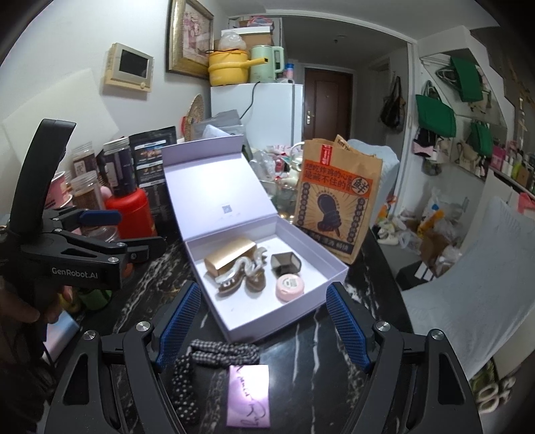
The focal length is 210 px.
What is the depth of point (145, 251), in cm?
13.5
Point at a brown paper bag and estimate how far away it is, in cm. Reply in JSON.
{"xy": [334, 200], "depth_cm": 37.6}
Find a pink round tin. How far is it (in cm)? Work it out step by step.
Location: (289, 287)
Opposite edges: (275, 288), (304, 288)
Size in the image = 304 - 275 = 29 px
Real size ~ 4.8 cm
Depth = focal length * real size / size in the image = 210 * 4.8 / 29 = 34.8 cm
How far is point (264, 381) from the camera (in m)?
0.204
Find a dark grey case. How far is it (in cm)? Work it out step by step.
Location: (284, 262)
Opposite edges: (271, 266), (301, 262)
Size in the image = sqrt((301 - 271)**2 + (266 - 262)**2) = 30 px
Real size ~ 5.6 cm
Depth = focal length * real size / size in the image = 210 * 5.6 / 30 = 39.2 cm
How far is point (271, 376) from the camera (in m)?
0.221
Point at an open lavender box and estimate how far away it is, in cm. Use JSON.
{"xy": [331, 264], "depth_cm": 35.5}
